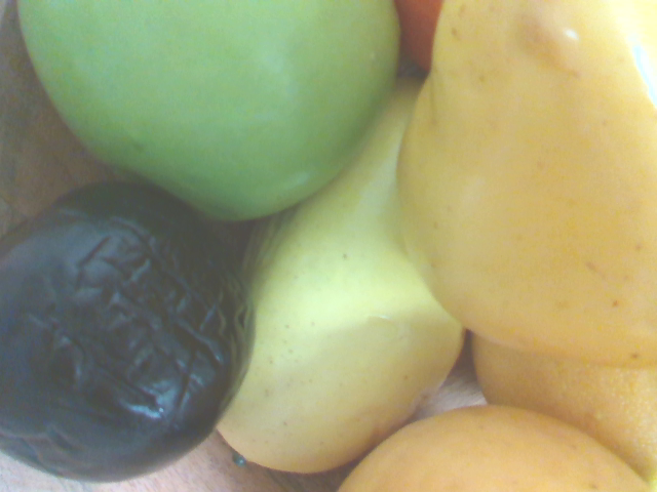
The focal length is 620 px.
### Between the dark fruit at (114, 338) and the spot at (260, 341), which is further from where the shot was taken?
spot at (260, 341)

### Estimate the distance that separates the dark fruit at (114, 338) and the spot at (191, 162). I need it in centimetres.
4.2

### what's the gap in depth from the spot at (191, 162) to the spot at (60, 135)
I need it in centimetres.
4.0

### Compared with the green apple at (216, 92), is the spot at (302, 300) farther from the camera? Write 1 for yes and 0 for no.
1

